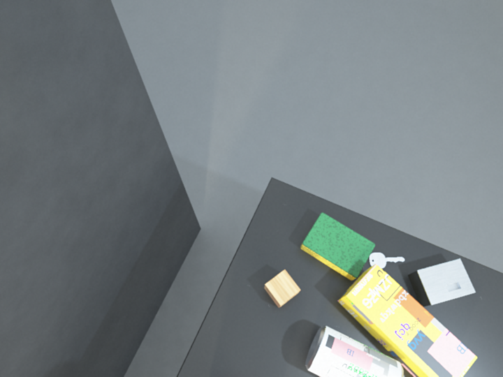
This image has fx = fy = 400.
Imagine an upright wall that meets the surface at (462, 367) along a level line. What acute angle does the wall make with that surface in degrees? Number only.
90
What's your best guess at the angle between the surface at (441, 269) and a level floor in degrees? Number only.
0
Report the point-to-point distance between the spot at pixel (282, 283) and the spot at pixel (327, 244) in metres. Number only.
0.10
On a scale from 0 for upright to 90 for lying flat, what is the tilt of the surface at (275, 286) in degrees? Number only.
90
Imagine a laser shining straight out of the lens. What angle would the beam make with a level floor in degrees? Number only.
68
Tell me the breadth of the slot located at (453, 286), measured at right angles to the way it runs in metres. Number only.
0.01
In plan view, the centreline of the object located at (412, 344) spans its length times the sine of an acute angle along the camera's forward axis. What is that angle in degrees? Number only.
46
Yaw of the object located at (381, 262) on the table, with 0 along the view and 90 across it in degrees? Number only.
87
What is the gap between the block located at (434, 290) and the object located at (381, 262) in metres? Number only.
0.02
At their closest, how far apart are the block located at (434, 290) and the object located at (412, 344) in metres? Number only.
0.02
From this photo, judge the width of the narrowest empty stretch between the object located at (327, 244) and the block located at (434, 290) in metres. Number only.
0.07
